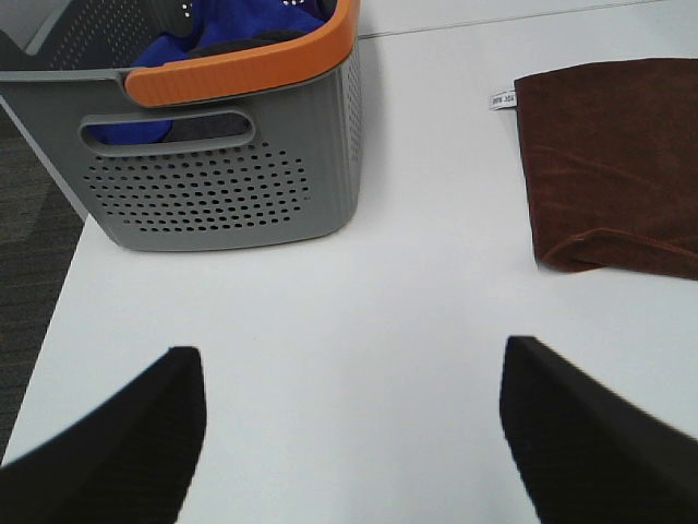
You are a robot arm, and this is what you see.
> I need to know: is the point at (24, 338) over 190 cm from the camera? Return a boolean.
False
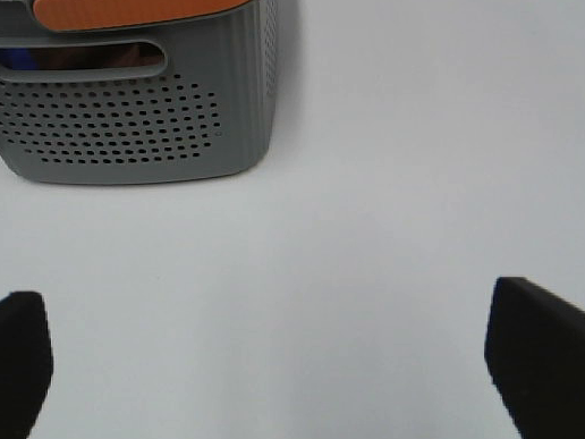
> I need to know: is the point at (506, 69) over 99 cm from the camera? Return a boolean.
False
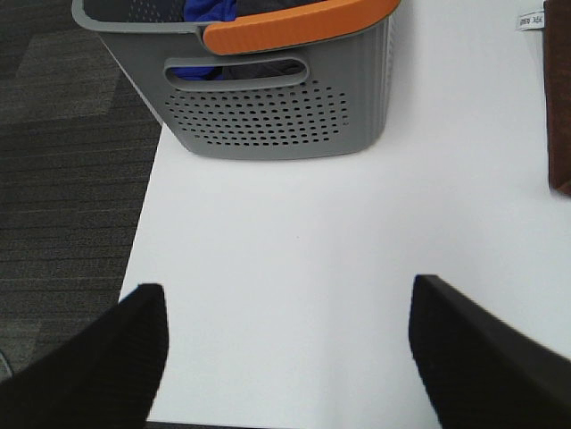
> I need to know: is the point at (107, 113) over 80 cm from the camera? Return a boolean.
True
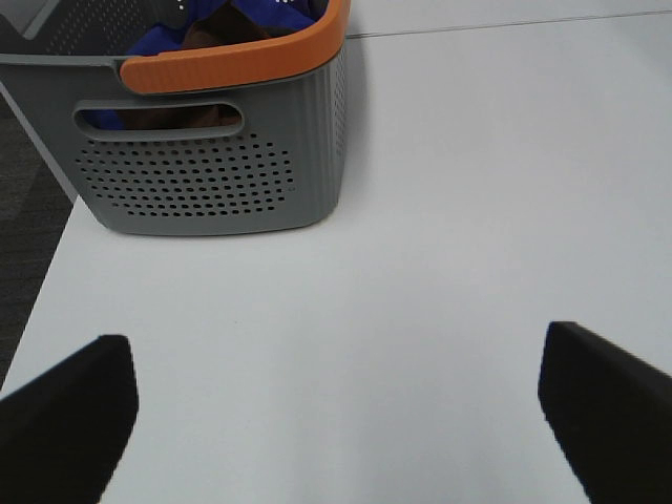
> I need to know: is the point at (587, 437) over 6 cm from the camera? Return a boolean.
True
